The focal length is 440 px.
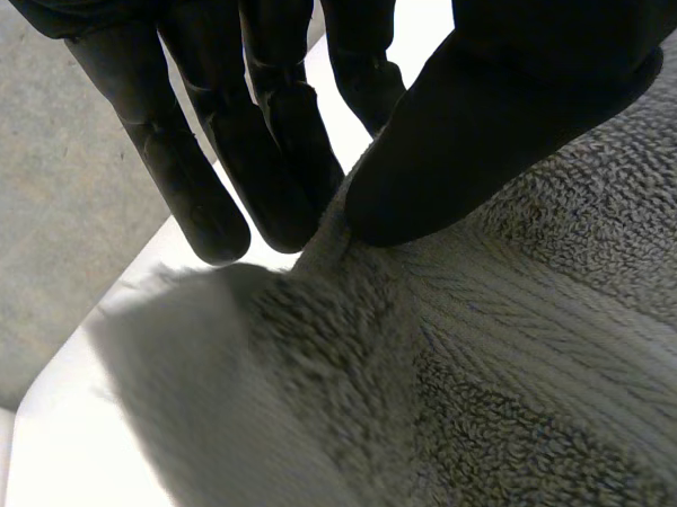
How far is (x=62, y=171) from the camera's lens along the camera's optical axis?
563 millimetres

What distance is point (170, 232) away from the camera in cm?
59.8

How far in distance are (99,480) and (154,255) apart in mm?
301

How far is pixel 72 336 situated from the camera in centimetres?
59.4

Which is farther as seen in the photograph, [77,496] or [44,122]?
[44,122]

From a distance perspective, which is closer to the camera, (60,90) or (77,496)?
(77,496)

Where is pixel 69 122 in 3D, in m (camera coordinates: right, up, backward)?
(-0.339, 0.166, -0.555)

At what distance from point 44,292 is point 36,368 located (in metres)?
0.107

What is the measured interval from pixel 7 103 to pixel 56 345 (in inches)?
12.34

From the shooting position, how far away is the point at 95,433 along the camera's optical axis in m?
0.405

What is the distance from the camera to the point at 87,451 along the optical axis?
0.394 metres

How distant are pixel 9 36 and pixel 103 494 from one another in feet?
1.665

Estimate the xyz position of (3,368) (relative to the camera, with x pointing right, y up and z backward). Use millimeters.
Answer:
(-437, -151, -573)

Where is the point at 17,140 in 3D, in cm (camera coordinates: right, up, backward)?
(-38.8, 13.7, -53.2)

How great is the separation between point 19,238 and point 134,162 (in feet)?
0.556

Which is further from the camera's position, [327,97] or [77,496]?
[327,97]

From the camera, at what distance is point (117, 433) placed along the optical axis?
382 millimetres

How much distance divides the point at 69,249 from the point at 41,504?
0.316 m

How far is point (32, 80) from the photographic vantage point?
1.729 ft

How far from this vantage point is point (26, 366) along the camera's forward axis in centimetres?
58.5

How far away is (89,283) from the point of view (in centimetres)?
60.7
